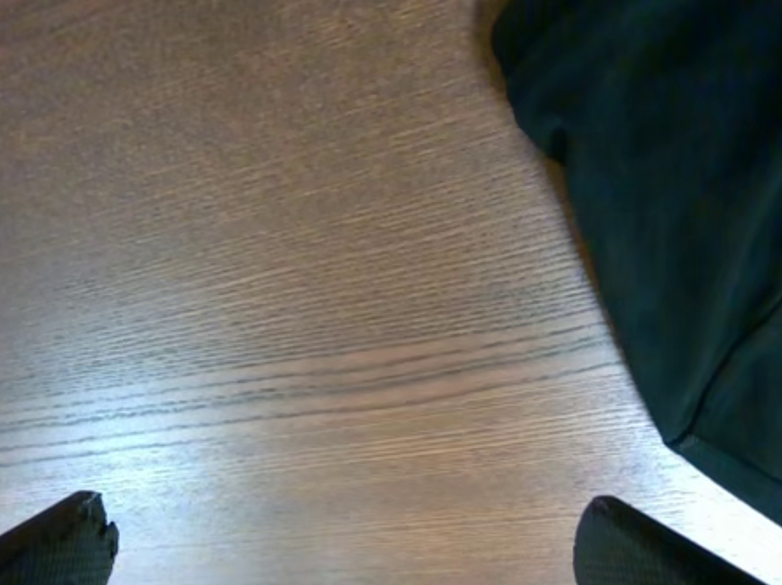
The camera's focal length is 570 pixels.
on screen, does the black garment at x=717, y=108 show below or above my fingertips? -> The black garment at x=717, y=108 appears above the fingertips in the photo.
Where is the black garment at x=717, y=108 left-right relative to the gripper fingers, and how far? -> With respect to the gripper tips, the lateral displacement of the black garment at x=717, y=108 is 0.100 meters to the right.
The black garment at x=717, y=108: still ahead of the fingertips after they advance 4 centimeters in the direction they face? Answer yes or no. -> yes
